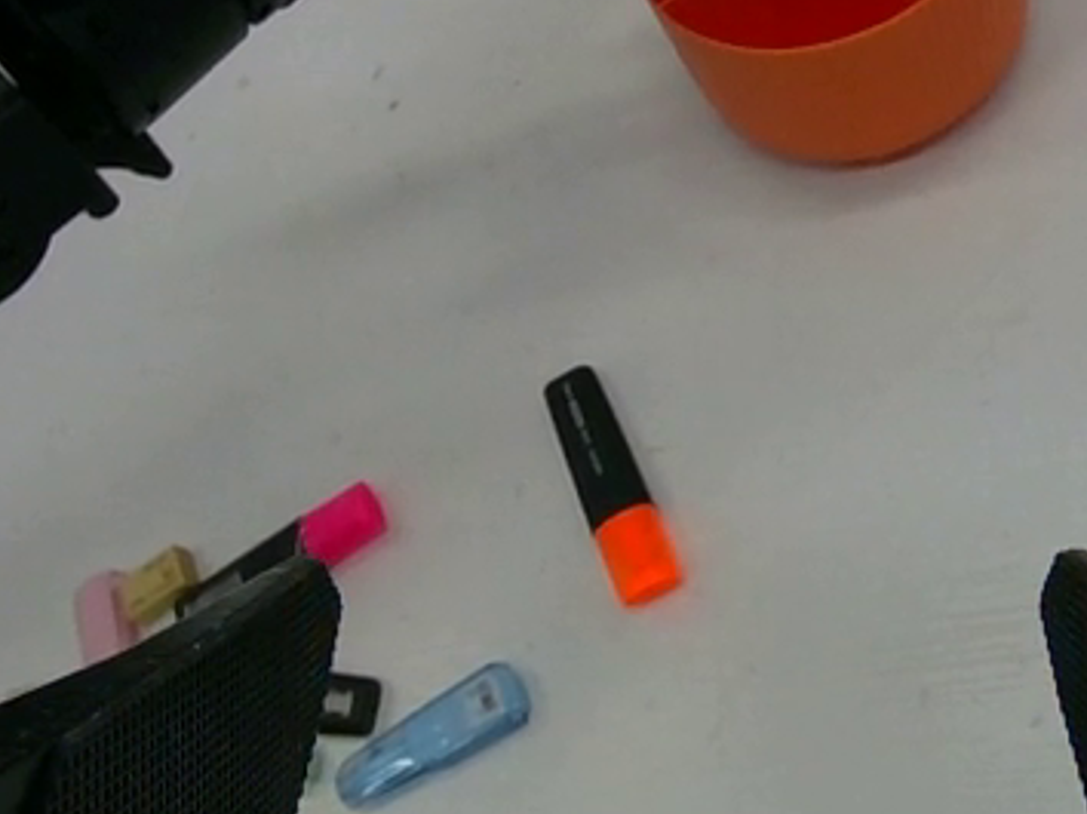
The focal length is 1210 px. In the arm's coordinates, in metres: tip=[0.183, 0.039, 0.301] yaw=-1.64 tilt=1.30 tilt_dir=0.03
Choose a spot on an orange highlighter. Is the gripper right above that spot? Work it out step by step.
Orange highlighter: at (646, 569)
Spot straight below the gripper: (999, 789)
Error right in the image ≈ -0.122 m
Error up in the image ≈ 0.084 m
Image right, in the arm's axes = (cos(yaw), sin(yaw)) = (cos(-1.64), sin(-1.64)) = (-0.069, -0.998)
Image up, in the arm's axes = (-sin(yaw), cos(yaw)) = (0.998, -0.069)
Move = error right × image right + error up × image up = -0.122 × (-0.069, -0.998) + 0.084 × (0.998, -0.069) = (0.092, 0.116) m
New position = tip + move = (0.183, 0.039) + (0.092, 0.116) = (0.275, 0.155) m
Length of the move = √(0.092² + 0.116²) = 0.148 m
Lined up (within 0.02 m)? 0.148 ≥ 0.02, so no
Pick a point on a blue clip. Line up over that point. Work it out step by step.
Blue clip: at (480, 708)
Spot straight below the gripper: (999, 789)
Error right in the image ≈ -0.190 m
Error up in the image ≈ 0.035 m
Image right, in the arm's axes = (cos(yaw), sin(yaw)) = (cos(-1.64), sin(-1.64)) = (-0.069, -0.998)
Image up, in the arm's axes = (-sin(yaw), cos(yaw)) = (0.998, -0.069)
Move = error right × image right + error up × image up = -0.190 × (-0.069, -0.998) + 0.035 × (0.998, -0.069) = (0.048, 0.187) m
New position = tip + move = (0.183, 0.039) + (0.048, 0.187) = (0.231, 0.226) m
Length of the move = √(0.048² + 0.187²) = 0.193 m
Lined up already (within 0.02 m)? 0.193 ≥ 0.02, so no
